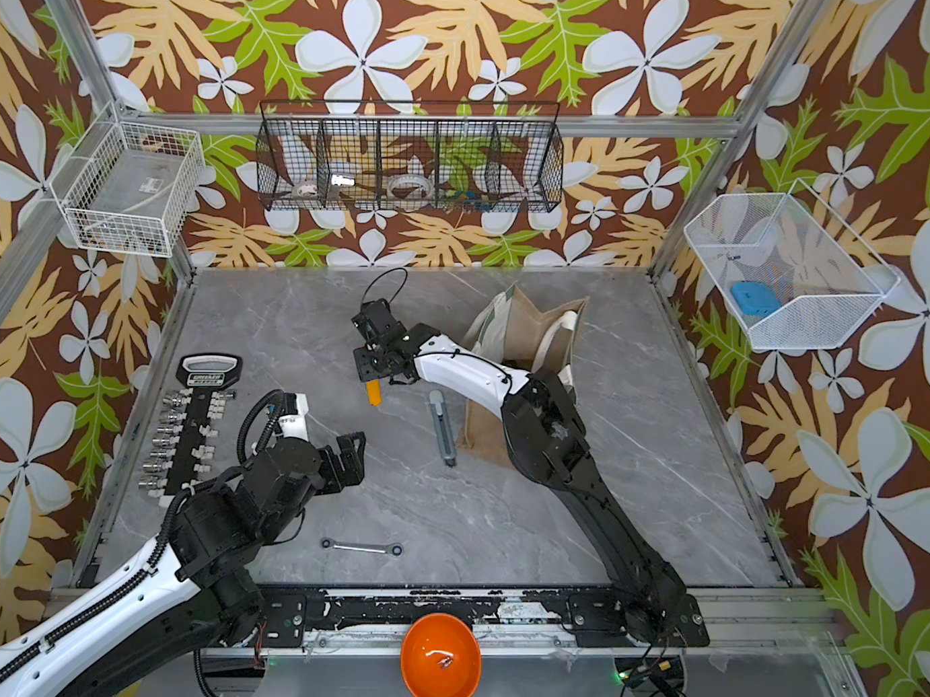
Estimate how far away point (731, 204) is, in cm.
101.8
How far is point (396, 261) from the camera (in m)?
1.258
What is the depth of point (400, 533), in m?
0.842
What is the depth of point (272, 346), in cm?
109.0
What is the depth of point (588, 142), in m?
0.999
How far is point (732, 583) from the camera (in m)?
0.802
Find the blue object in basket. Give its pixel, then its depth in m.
(753, 298), 0.824 m
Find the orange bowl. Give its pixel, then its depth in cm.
(440, 655), 72.0 cm
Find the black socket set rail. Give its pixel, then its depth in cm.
(180, 441), 93.0 cm
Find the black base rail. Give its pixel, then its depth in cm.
(330, 615), 76.1 cm
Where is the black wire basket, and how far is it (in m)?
(447, 157), 0.982 m
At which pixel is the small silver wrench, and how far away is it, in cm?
(393, 549), 82.1 cm
